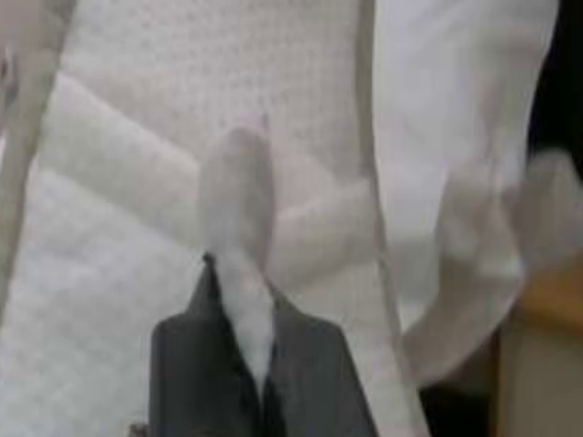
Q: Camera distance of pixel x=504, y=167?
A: approximately 109.7 centimetres
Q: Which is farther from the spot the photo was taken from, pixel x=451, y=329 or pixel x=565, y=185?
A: pixel x=565, y=185
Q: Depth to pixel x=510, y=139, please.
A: approximately 112.7 centimetres
